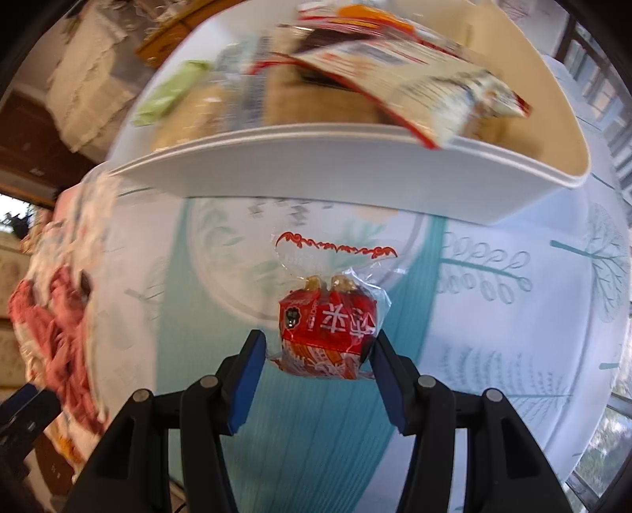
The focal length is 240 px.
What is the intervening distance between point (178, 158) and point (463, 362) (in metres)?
0.21

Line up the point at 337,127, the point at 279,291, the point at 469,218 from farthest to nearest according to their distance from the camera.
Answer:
the point at 279,291
the point at 469,218
the point at 337,127

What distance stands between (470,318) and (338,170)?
0.384 ft

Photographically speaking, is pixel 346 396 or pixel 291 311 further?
pixel 346 396

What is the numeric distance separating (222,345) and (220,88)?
18.6cm

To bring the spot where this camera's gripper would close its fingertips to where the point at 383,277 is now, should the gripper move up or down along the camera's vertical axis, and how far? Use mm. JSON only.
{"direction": "up", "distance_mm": 34}

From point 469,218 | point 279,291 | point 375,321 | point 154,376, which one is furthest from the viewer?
point 154,376

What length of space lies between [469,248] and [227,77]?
0.20 meters

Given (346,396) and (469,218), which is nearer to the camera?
(469,218)

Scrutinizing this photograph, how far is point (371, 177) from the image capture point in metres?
0.10

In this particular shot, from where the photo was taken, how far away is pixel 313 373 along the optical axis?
0.331ft

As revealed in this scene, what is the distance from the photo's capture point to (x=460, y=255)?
0.13m

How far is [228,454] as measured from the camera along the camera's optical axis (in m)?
0.17

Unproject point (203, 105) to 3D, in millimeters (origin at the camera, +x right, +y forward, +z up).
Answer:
(-67, 106, 98)

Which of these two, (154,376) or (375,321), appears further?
(154,376)

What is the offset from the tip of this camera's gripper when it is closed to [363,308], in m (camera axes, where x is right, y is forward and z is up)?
(0.019, -0.028, 0.021)

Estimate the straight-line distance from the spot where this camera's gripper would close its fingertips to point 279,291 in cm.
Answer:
5.3

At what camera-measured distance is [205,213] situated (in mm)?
200

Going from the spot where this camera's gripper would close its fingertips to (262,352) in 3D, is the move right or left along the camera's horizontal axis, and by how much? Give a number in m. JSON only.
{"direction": "left", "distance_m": 0.026}

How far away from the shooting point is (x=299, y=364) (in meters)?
0.10

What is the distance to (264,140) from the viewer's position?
0.275ft

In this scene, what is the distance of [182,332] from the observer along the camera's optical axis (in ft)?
0.64

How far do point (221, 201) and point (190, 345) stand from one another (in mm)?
132

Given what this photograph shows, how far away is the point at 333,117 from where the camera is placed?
0.309 feet

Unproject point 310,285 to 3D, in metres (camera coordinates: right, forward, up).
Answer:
(-0.003, 0.112, -0.006)

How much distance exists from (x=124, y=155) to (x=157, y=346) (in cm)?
19.2

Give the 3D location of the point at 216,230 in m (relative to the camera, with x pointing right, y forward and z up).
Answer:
(-0.086, 0.192, 0.035)
